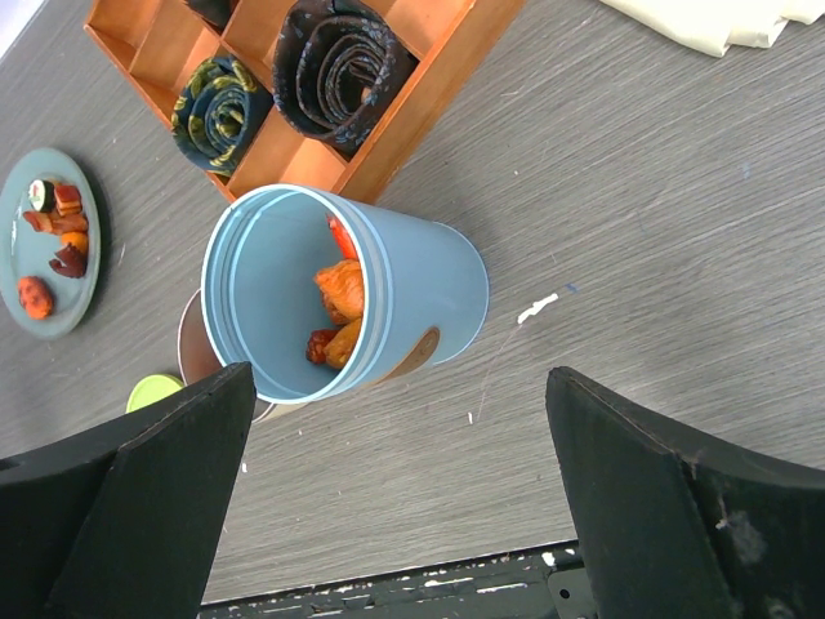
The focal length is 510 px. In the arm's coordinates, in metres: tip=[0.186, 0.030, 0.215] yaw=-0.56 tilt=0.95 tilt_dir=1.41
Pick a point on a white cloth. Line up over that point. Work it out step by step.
White cloth: pixel (709, 26)
Going straight down, the gripper lands at: (553, 336)
Error right in the image ≈ 0.086 m
Error up in the image ≈ 0.171 m
Image right, in the arm's axes = (cos(yaw), sin(yaw)) = (cos(-0.56), sin(-0.56)) = (0.847, -0.531)
Image up, in the arm's axes = (-sin(yaw), cos(yaw)) = (0.531, 0.847)
Move = error right × image right + error up × image up = 0.086 × (0.847, -0.531) + 0.171 × (0.531, 0.847) = (0.164, 0.099) m
New position = tip + move = (0.186, 0.030) + (0.164, 0.099) = (0.350, 0.129) m
Distance to move = √(0.164² + 0.099²) = 0.192 m
Lined up to begin with (within 0.02 m)? 0.192 ≥ 0.02, so no
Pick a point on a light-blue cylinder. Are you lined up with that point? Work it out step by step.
Light-blue cylinder: pixel (271, 244)
Going straight down, the gripper lands at: (553, 336)
Error right in the image ≈ -0.130 m
Error up in the image ≈ 0.054 m
Image right, in the arm's axes = (cos(yaw), sin(yaw)) = (cos(-0.56), sin(-0.56)) = (0.847, -0.531)
Image up, in the arm's axes = (-sin(yaw), cos(yaw)) = (0.531, 0.847)
Move = error right × image right + error up × image up = -0.130 × (0.847, -0.531) + 0.054 × (0.531, 0.847) = (-0.081, 0.115) m
New position = tip + move = (0.186, 0.030) + (-0.081, 0.115) = (0.105, 0.145) m
Distance to move = √((-0.081)² + 0.115²) = 0.141 m
Lined up (within 0.02 m)? 0.141 ≥ 0.02, so no
